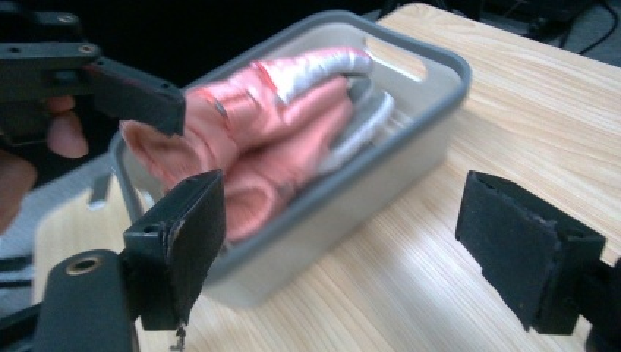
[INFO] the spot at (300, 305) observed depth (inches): 9.6
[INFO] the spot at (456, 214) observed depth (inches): 10.2
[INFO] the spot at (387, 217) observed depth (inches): 10.8
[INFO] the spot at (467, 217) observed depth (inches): 3.6
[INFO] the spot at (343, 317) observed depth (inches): 9.1
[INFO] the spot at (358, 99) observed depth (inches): 11.2
